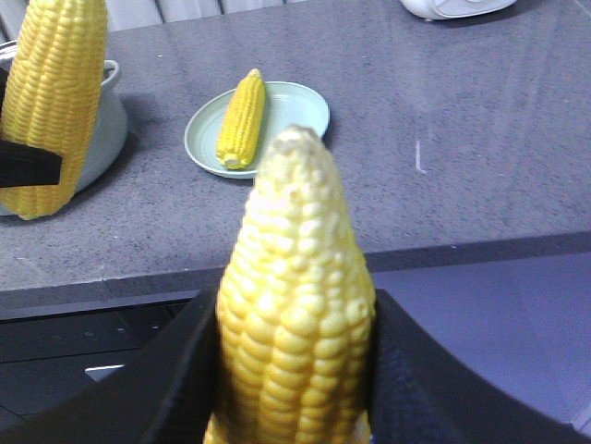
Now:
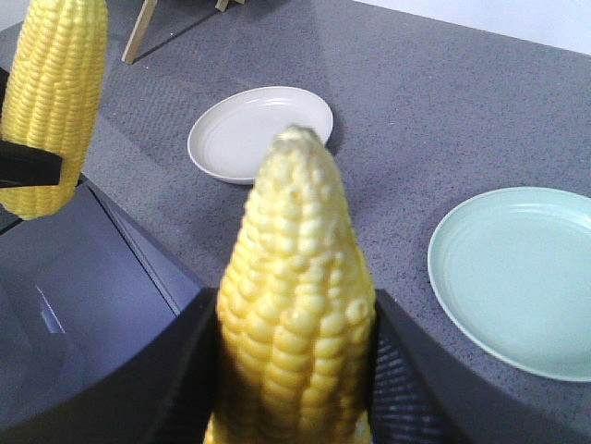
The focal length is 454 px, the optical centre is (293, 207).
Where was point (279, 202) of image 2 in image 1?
moved
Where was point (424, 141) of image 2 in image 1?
hidden
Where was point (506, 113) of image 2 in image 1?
[434, 186]
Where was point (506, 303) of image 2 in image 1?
out of view
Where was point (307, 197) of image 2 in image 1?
moved
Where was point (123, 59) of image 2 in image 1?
hidden
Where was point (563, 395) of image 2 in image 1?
out of view
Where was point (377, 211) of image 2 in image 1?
hidden
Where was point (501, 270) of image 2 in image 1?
hidden
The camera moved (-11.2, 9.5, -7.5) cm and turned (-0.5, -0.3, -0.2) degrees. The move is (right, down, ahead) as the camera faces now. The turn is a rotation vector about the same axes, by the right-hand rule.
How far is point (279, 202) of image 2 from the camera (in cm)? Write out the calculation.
In image 1: it moved, so can't triangulate
Estimated depth ≈ 8.9 cm
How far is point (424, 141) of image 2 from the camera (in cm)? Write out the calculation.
In image 1: hidden, so can't triangulate
Estimated depth ≈ 58.5 cm
